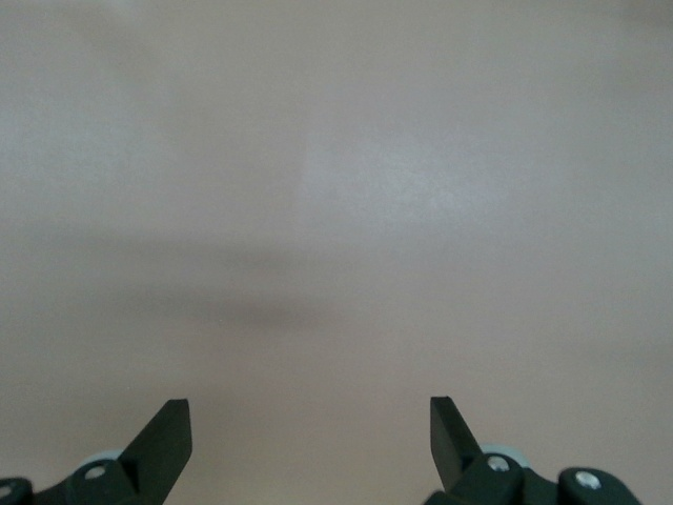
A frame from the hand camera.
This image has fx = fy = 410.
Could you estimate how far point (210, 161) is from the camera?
60 centimetres
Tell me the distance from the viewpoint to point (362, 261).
62 centimetres
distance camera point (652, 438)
65 centimetres
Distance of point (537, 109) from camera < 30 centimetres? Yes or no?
No
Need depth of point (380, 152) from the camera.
60 centimetres
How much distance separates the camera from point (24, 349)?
63 centimetres
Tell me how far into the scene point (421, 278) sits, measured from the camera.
62 centimetres
